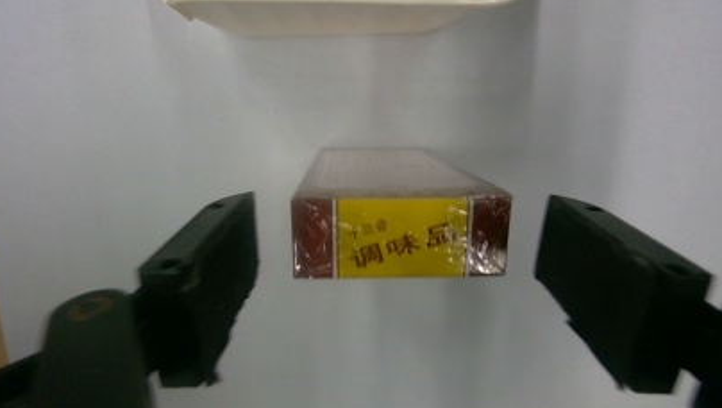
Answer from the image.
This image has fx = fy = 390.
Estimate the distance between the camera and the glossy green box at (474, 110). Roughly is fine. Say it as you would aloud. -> Not in this picture.
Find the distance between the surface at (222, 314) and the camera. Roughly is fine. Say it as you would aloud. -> Eight centimetres.
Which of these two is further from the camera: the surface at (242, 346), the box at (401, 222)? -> The surface at (242, 346).
